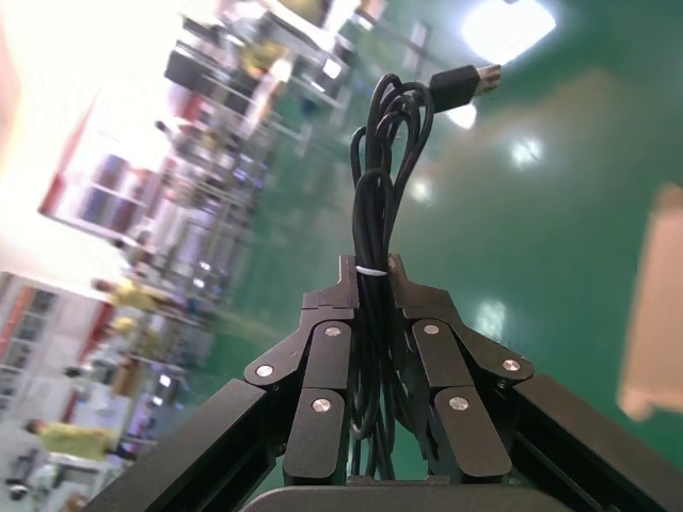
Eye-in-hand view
The distance from the surface at (507, 313) to the surface at (665, 417) is 29cm.
The camera sees the surface at (677, 230) at a depth of 53cm.
The distance between the lens and the surface at (527, 308) is 73cm.
How much farther the surface at (507, 313) is than the surface at (551, 354) from the camera: 11cm.
From where the picture was taken, the surface at (665, 417) is about 49cm away.
The surface at (619, 127) and the surface at (677, 230) sit about 25cm from each other.
